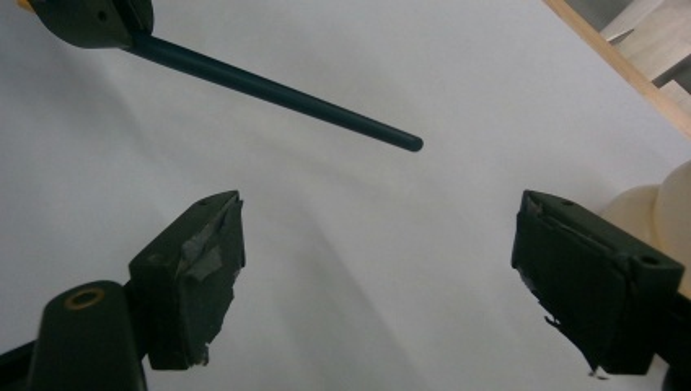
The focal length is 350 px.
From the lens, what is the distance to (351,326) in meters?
0.137

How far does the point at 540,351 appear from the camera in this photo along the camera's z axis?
156mm

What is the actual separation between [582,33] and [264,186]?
414 millimetres

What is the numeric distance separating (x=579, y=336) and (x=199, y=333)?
7.9cm

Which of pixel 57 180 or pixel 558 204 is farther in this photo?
pixel 57 180

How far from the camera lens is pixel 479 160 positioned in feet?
0.665

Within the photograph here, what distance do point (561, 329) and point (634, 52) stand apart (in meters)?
2.712

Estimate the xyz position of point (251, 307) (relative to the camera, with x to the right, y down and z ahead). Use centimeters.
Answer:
(-3.4, 4.1, 13.0)

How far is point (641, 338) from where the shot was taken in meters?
0.065

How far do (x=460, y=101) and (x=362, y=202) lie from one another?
109 mm

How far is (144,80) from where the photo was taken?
162 mm

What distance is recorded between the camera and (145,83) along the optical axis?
162 millimetres

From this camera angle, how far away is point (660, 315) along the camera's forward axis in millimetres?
64

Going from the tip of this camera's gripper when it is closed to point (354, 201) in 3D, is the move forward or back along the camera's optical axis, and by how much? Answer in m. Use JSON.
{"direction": "forward", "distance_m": 0.052}

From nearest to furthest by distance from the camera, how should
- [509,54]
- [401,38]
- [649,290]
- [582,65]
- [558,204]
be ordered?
[649,290] → [558,204] → [401,38] → [509,54] → [582,65]

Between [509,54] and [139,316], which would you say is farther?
[509,54]

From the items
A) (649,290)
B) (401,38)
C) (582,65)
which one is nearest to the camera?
(649,290)

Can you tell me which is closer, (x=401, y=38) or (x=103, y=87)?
(x=103, y=87)

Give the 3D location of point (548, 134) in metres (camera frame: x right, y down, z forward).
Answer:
(0.138, -0.042, 0.237)

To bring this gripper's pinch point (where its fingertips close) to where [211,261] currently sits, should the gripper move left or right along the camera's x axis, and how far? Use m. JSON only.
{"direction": "left", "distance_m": 0.038}

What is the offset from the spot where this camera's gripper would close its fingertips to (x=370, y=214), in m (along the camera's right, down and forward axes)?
(0.003, 0.000, 0.051)

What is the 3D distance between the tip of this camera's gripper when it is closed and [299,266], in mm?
45

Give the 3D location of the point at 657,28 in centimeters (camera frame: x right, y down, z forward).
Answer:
(207.6, -111.3, 233.3)

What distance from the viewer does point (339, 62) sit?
20.7 cm

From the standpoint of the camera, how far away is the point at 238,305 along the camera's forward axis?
0.130 m

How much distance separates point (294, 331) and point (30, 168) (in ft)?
0.378

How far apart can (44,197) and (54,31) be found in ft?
0.200
